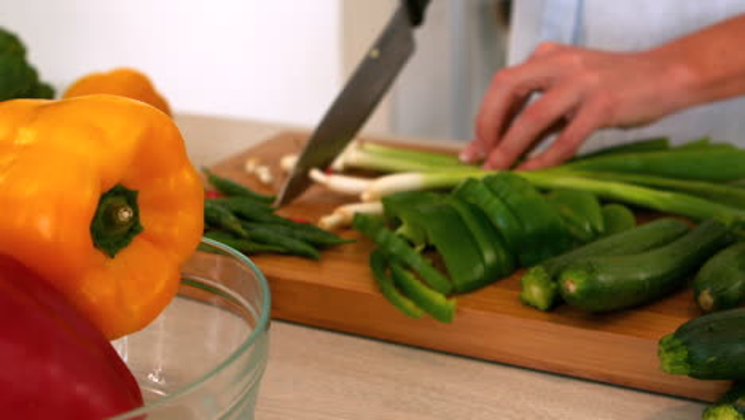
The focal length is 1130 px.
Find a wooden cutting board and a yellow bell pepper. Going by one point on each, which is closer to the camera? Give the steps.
Wooden cutting board: pixel (476, 314), depth: about 79.8 cm
Yellow bell pepper: pixel (120, 86), depth: about 97.5 cm
Compare the depths: 79.8 < 97.5
Answer: wooden cutting board
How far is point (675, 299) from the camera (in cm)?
82.0
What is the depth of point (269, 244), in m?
0.892
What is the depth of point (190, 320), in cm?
67.1
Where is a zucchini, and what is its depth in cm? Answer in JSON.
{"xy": [640, 271], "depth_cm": 77.9}
